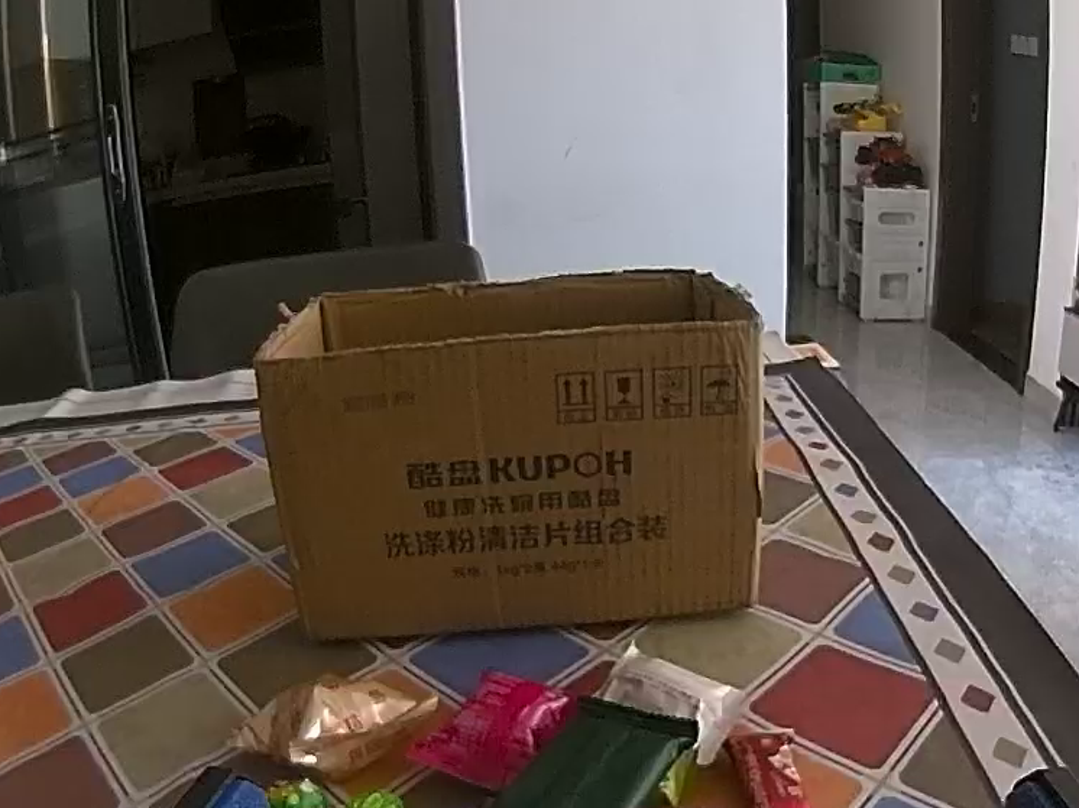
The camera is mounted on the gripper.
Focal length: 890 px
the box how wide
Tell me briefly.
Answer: Close to 0.226m.
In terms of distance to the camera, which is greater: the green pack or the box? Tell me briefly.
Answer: Farther: the box
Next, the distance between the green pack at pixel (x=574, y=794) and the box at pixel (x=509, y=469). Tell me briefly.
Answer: 0.157m
